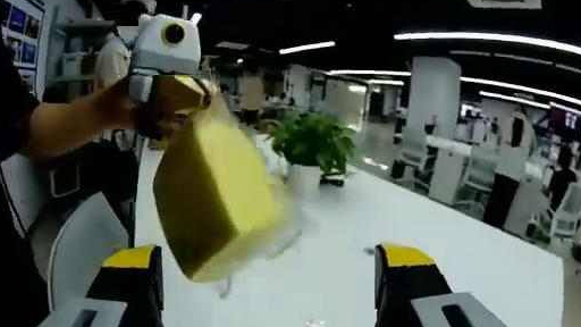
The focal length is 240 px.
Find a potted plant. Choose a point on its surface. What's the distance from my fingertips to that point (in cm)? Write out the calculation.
Where the fingertips would meet: at (287, 241), depth ≈ 12.8 cm
Potted plant: at (314, 142), depth ≈ 88.6 cm
Ahead = object depth − fingertip depth = 88.6 − 12.8 = 75.8 cm
Right of the fingertips ≈ 16.5 cm
Down from the fingertips ≈ -6.1 cm
Straight-line distance = √(ahead² + right² + down²) = √(75.8² + 16.5² + (-6.1)²) = 77.8 cm
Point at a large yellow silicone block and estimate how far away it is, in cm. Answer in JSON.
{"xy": [221, 212], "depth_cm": 10.3}
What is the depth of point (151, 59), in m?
0.22
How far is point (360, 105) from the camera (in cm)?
551.1
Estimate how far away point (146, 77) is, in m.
0.17
